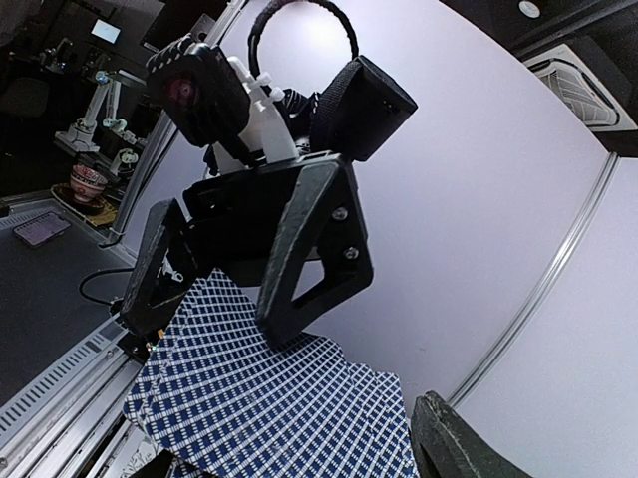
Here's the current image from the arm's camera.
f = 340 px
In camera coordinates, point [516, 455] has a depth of 55.9 centimeters.
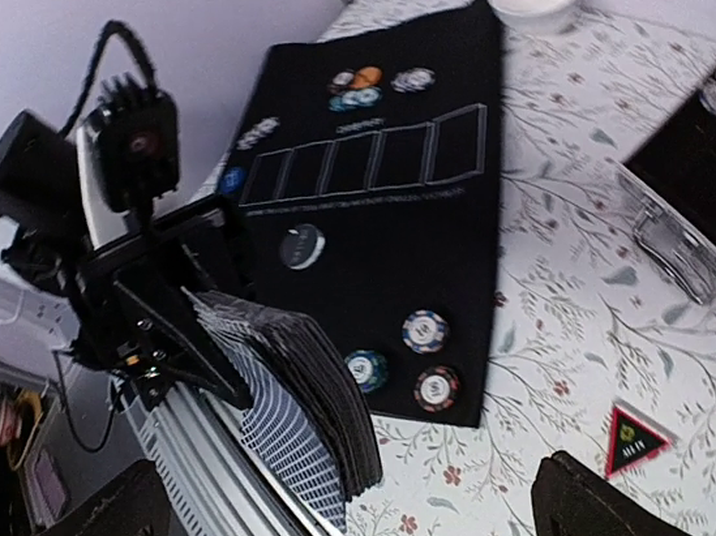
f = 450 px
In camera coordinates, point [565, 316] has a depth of 37.1 centimeters.
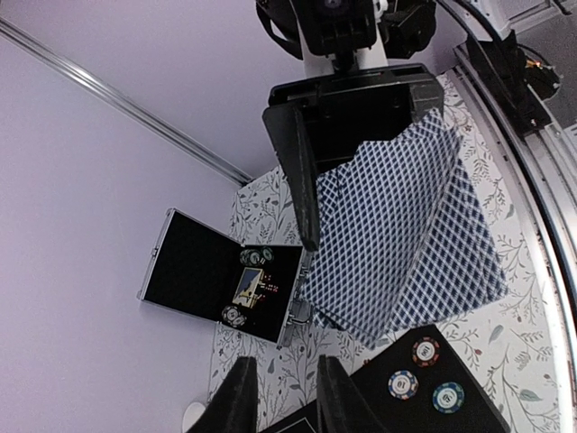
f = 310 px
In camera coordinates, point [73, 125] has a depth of 61.7 centimeters.
